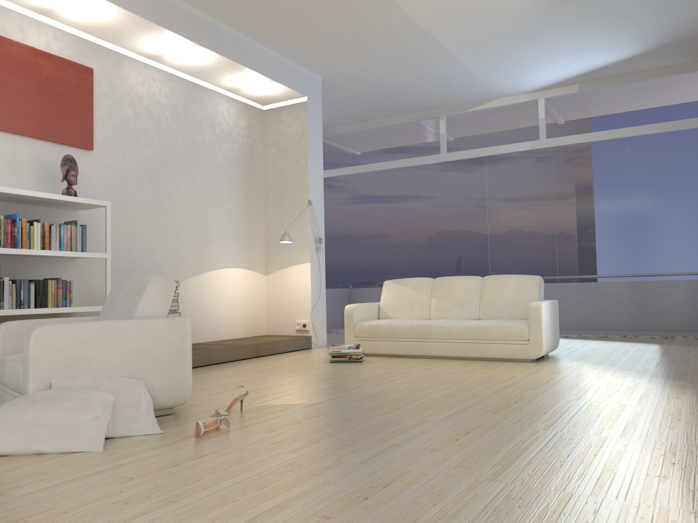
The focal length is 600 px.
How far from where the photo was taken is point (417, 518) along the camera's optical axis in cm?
187

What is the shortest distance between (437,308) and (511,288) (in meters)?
0.85

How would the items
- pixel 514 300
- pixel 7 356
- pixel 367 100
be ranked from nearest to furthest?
pixel 7 356 → pixel 514 300 → pixel 367 100

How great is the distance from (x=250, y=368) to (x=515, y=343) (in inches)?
100

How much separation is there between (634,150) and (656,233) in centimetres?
116

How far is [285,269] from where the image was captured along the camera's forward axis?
7867 millimetres

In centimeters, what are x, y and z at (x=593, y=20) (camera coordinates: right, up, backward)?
(264, 261, -654)

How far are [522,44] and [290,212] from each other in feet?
11.4

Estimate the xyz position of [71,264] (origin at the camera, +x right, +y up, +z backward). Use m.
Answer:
(-2.55, -0.03, -5.54)

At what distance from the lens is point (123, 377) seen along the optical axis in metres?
3.29

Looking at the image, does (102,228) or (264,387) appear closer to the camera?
(264,387)

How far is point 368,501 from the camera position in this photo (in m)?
2.04

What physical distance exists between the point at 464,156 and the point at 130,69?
515 cm

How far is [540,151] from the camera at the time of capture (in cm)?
884

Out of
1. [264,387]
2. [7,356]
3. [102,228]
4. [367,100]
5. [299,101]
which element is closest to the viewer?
[7,356]

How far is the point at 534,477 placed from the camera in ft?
7.39

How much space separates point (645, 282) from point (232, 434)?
22.4 feet

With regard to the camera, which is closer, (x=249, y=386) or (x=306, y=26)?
(x=249, y=386)

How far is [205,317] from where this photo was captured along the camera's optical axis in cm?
701

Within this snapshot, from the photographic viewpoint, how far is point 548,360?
586 cm

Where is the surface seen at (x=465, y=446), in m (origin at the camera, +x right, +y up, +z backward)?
(0.52, -0.83, -2.72)

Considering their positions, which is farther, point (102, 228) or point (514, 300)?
point (514, 300)

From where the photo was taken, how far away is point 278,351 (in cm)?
702
